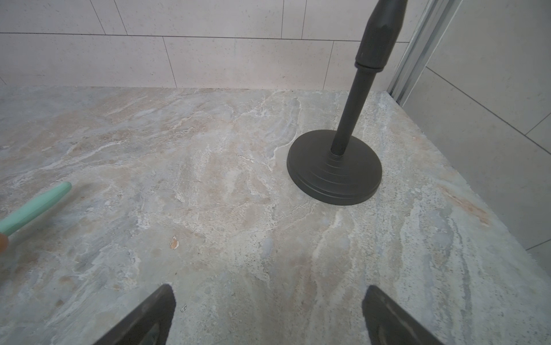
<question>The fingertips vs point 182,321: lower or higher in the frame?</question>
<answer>higher</answer>
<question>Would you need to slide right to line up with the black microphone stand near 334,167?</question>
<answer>yes</answer>
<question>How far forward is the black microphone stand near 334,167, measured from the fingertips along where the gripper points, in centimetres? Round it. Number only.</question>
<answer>15</answer>
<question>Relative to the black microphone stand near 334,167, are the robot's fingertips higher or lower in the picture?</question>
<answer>lower</answer>
